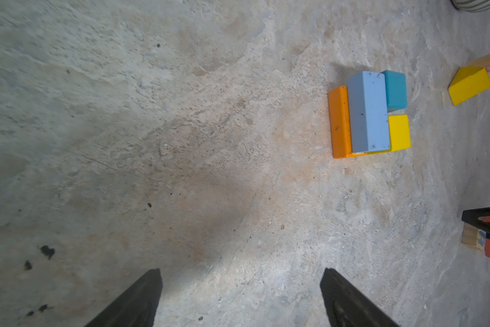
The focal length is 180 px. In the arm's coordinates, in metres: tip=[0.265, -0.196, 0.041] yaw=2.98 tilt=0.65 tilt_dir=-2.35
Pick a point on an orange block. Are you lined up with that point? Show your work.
Orange block: pixel (337, 97)
Going straight down, the gripper lands at: (218, 254)
Offset right in the picture ≈ 0.105 m
Offset up in the picture ≈ 0.115 m
Picture right, in the arm's axes = (cos(yaw), sin(yaw)) = (cos(2.98), sin(2.98)) = (-0.987, 0.161)
Picture up, in the arm's axes = (-sin(yaw), cos(yaw)) = (-0.161, -0.987)
Move = offset right * picture right + offset up * picture up = 0.105 * (-0.987, 0.161) + 0.115 * (-0.161, -0.987) = (-0.122, -0.097) m
Goal = tip + move = (0.265, -0.196) + (-0.122, -0.097) = (0.143, -0.293) m
Length of the move = sqrt((-0.122)^2 + (-0.097)^2) = 0.156 m
Lined up (within 0.02 m)? 0.156 >= 0.02, so no
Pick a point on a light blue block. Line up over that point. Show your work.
Light blue block: pixel (367, 91)
Going straight down, the gripper lands at: (218, 254)
Offset right in the picture ≈ 0.115 m
Offset up in the picture ≈ 0.114 m
Picture right, in the arm's axes = (cos(yaw), sin(yaw)) = (cos(2.98), sin(2.98)) = (-0.987, 0.161)
Picture up, in the arm's axes = (-sin(yaw), cos(yaw)) = (-0.161, -0.987)
Move = offset right * picture right + offset up * picture up = 0.115 * (-0.987, 0.161) + 0.114 * (-0.161, -0.987) = (-0.132, -0.094) m
Goal = tip + move = (0.265, -0.196) + (-0.132, -0.094) = (0.133, -0.290) m
Length of the move = sqrt((-0.132)^2 + (-0.094)^2) = 0.162 m
Lined up already (within 0.02 m)? 0.162 >= 0.02, so no
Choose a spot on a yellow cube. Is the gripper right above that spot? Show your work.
Yellow cube: pixel (460, 89)
Going straight down, the gripper lands at: (218, 254)
Offset right in the picture ≈ 0.352 m
Offset up in the picture ≈ 0.169 m
Picture right, in the arm's axes = (cos(yaw), sin(yaw)) = (cos(2.98), sin(2.98)) = (-0.987, 0.161)
Picture up, in the arm's axes = (-sin(yaw), cos(yaw)) = (-0.161, -0.987)
Move = offset right * picture right + offset up * picture up = 0.352 * (-0.987, 0.161) + 0.169 * (-0.161, -0.987) = (-0.375, -0.110) m
Goal = tip + move = (0.265, -0.196) + (-0.375, -0.110) = (-0.110, -0.306) m
Length of the move = sqrt((-0.375)^2 + (-0.110)^2) = 0.391 m
Lined up (within 0.02 m)? 0.391 >= 0.02, so no
